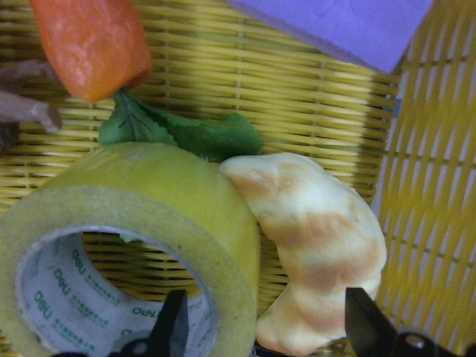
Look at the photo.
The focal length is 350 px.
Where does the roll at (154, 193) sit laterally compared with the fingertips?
4.0 centimeters left
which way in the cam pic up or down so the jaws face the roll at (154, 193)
up
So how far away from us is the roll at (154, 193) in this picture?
approx. 11.6 centimeters
